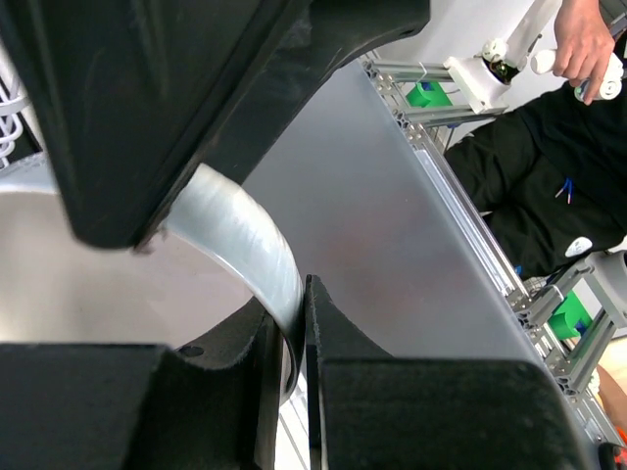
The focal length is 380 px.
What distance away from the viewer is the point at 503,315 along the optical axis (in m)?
0.637

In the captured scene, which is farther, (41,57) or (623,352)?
(623,352)

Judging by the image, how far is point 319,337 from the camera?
8.5 cm

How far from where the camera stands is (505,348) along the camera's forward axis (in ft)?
1.979

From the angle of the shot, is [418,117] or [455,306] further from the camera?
[418,117]

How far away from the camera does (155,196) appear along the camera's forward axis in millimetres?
74

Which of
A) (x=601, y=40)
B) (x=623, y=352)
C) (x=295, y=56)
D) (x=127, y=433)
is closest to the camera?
(x=127, y=433)

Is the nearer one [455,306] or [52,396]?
[52,396]

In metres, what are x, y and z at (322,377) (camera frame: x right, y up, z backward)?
(0.001, -0.012, -0.032)

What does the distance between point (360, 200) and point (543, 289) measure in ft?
1.362

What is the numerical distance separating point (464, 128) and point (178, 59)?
96.0cm

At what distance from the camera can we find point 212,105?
0.068 m

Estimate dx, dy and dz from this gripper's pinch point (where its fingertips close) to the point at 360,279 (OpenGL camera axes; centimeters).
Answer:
(6.9, -3.8, -36.0)

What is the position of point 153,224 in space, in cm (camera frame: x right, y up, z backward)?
(-3.3, 0.3, -7.9)

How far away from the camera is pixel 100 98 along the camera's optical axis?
2.60 inches

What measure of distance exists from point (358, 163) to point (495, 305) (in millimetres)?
330

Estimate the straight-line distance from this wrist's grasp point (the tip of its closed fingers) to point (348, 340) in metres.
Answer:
0.067

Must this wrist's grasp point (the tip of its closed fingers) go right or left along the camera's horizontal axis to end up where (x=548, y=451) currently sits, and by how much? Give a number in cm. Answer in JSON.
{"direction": "right", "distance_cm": 2.4}

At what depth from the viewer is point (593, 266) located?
785mm

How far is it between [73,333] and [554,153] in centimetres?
89.5

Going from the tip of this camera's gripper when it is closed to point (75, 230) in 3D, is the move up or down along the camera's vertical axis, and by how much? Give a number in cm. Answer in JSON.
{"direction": "up", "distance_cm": 1.9}

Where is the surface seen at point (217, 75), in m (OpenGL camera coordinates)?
(-0.016, 0.028, -0.066)

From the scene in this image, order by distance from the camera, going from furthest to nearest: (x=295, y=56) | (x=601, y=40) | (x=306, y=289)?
1. (x=601, y=40)
2. (x=295, y=56)
3. (x=306, y=289)

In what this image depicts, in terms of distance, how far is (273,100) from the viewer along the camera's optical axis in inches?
6.15

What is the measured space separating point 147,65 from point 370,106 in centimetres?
68.2

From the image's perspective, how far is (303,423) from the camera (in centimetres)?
3.1
